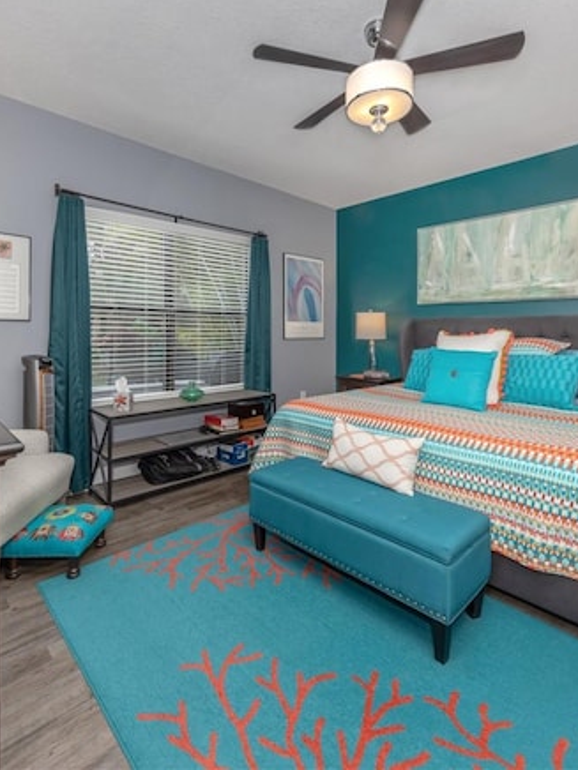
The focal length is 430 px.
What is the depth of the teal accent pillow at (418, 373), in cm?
345.9
